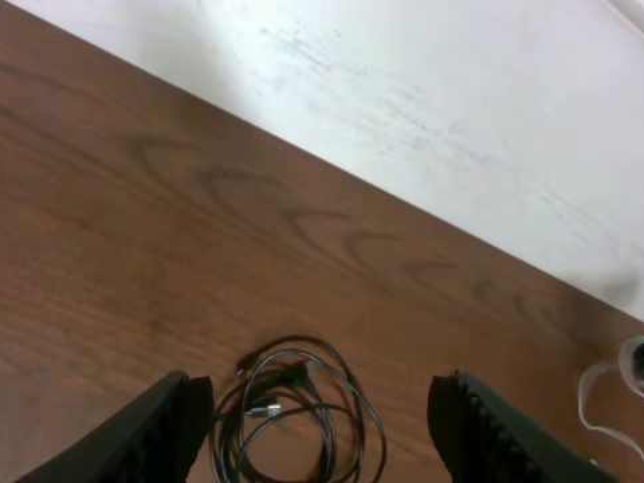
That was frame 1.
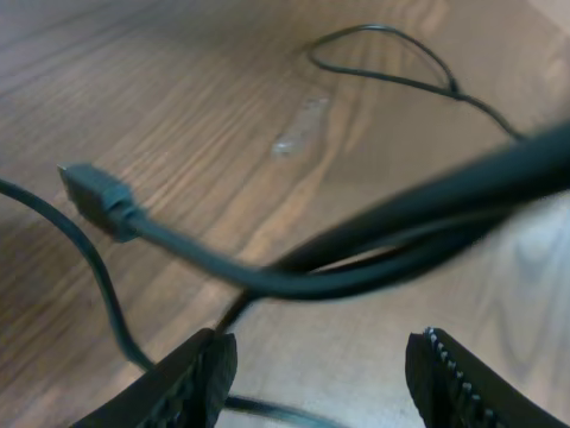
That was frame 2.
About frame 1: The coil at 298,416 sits 48.0 cm from the camera.
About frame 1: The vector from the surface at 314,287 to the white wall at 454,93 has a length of 27.4 cm.
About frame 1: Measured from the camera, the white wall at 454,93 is 46.8 cm away.
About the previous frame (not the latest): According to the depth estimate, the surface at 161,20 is 45.2 cm from the camera.
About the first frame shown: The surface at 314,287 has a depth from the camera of 54.1 cm.
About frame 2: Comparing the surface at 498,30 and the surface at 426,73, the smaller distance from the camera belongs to the surface at 426,73.
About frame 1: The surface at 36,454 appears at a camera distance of 35.9 cm.
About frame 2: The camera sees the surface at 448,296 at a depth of 30.0 cm.
